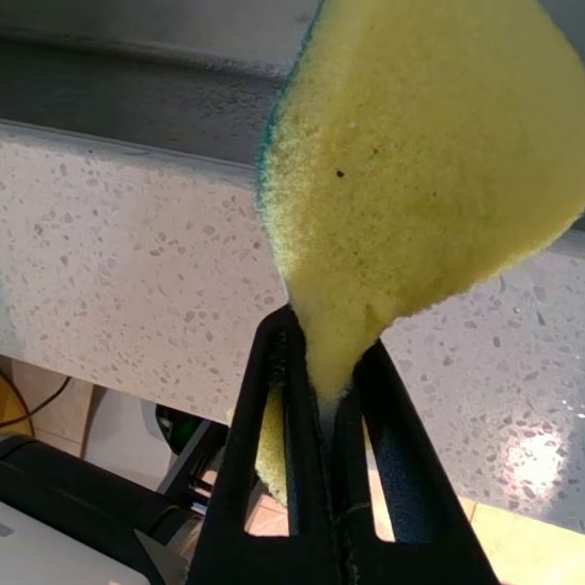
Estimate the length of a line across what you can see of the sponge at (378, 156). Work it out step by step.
Real size ≈ 5.4 cm
Edges: (270, 239), (553, 24)
Apparent size = √((553 - 270)² + (239 - 24)²) = 355 px
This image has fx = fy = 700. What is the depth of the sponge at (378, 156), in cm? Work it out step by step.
Distance from the camera = focal length × real size / apparent size = 700 × 5.4 / 355 = 10.6 cm
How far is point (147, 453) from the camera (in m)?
1.171
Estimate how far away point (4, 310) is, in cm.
31.8
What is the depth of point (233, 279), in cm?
26.8
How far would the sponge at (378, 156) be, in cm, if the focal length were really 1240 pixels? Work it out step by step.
Distance from the camera = focal length × real size / apparent size = 1240 × 5.4 / 355 = 18.9 cm
